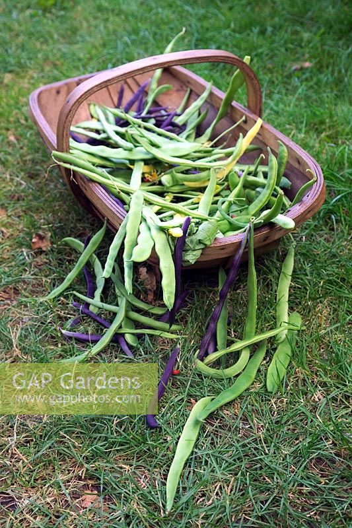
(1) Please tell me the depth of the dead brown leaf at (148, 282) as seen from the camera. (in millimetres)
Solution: 1120 mm
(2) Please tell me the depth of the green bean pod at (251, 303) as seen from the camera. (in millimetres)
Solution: 1037 mm
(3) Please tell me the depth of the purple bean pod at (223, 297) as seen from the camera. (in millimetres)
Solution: 1052 mm
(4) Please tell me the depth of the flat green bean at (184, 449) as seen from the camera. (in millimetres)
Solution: 958 mm
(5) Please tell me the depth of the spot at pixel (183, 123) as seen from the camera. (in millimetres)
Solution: 1288 mm
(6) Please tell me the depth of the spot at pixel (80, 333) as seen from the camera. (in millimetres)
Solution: 1093 mm
